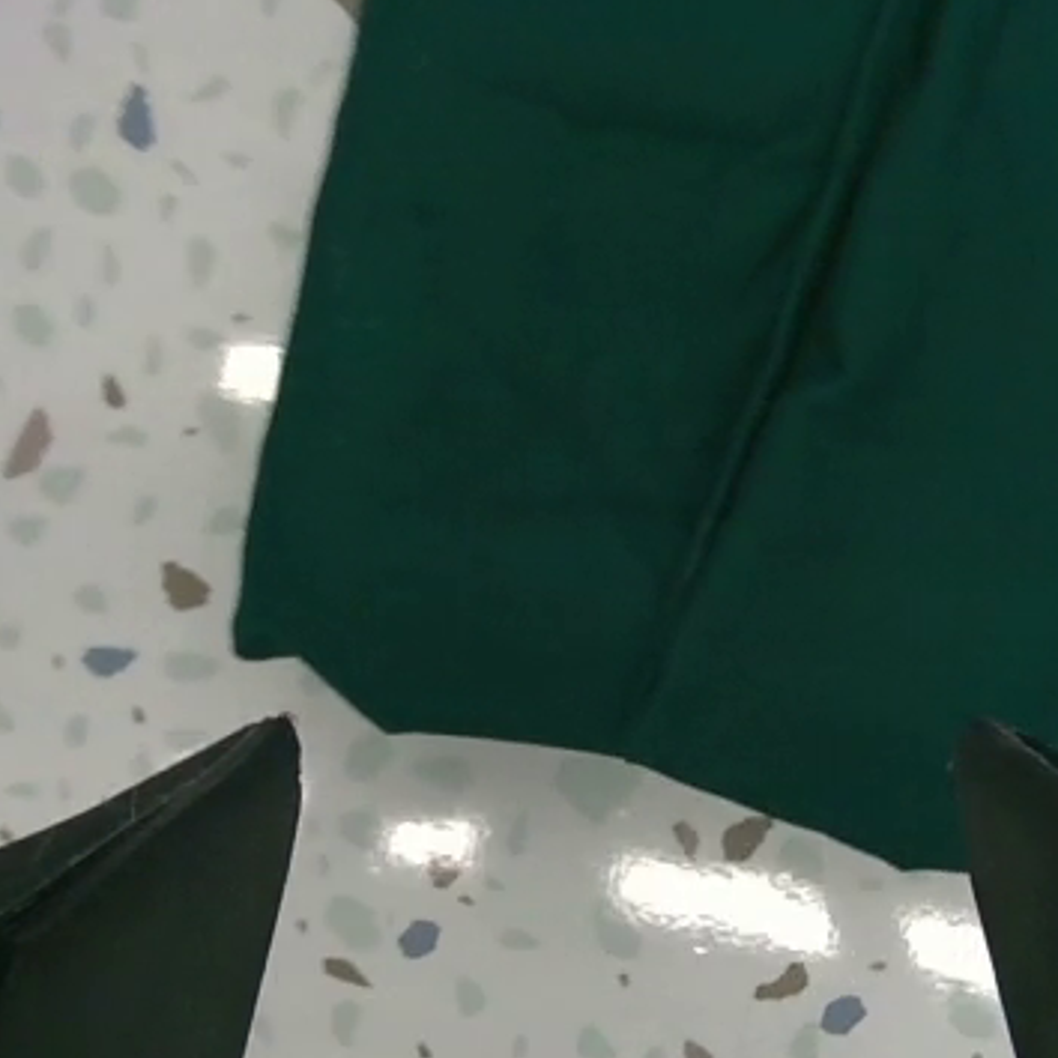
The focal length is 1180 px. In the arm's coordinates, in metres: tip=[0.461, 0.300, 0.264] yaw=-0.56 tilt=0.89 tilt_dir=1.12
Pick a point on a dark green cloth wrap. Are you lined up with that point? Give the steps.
Dark green cloth wrap: pixel (781, 219)
Spot straight below the gripper: (711, 679)
Error right in the picture ~ 0.018 m
Error up in the picture ~ 0.127 m
Picture right, in the arm's axes = (cos(yaw), sin(yaw)) = (cos(-0.56), sin(-0.56)) = (0.847, -0.531)
Picture up, in the arm's axes = (-sin(yaw), cos(yaw)) = (0.531, 0.847)
Move = error right * picture right + error up * picture up = 0.018 * (0.847, -0.531) + 0.127 * (0.531, 0.847) = (0.083, 0.098) m
Target = tip + move = (0.461, 0.300) + (0.083, 0.098) = (0.544, 0.398) m
Distance to move = sqrt(0.083**2 + 0.098**2) = 0.128 m
Lined up (within 0.02 m)? 0.128 >= 0.02, so no
